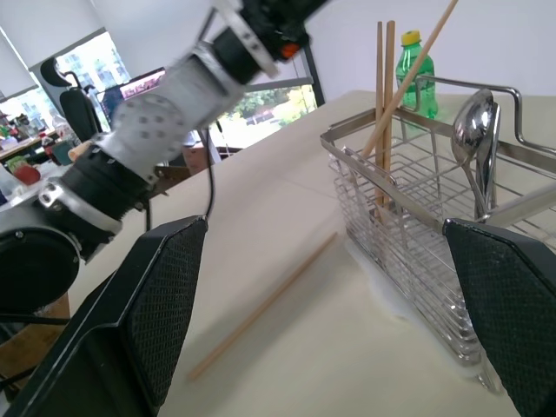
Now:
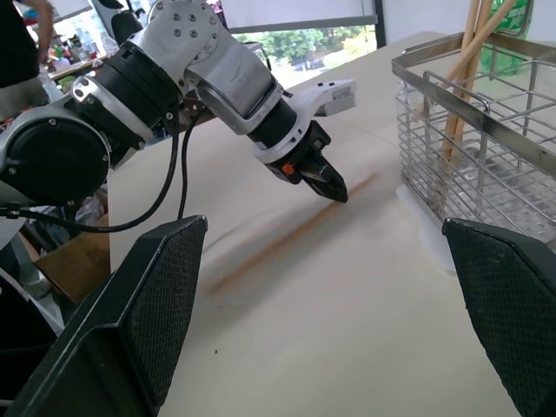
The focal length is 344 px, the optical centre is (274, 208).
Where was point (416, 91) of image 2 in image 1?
[343, 163]
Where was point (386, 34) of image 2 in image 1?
[323, 92]
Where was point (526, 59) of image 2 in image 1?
[425, 129]
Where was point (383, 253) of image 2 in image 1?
[338, 308]
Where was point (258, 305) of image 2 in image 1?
[227, 378]
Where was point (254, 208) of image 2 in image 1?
[215, 277]
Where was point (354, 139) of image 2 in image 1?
[302, 198]
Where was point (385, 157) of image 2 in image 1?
[331, 213]
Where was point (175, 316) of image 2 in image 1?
on the gripper
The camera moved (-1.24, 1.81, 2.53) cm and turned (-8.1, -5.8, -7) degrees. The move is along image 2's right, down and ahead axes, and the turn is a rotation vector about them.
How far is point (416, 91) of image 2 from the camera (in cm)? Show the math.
Same point in image 1: (343, 163)
Lens distortion: small
With the camera's turn undone = (343, 163) rotated by (8.1, 5.8, 7) degrees = (391, 122)
Disparity in y = 122 − 91 = 31 px
Pixels from centre = 122 − 208 = -86 px
Depth = (focal length × move down − pixels from centre × move ahead) ÷ disparity = (344 × 1.81 − (-86) × 2.53) ÷ 31 = (622.64 − (-217.58)) ÷ 31 = 840.22 ÷ 31 = 27.1 cm
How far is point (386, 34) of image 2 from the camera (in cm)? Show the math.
Same point in image 1: (323, 92)
Lens distortion: small
With the camera's turn undone = (323, 92) rotated by (8.1, 5.8, 7) degrees = (381, 41)
Disparity in y = 41 − 34 = 7 px, too small to triangulate
Depth ≈ 117.5 cm
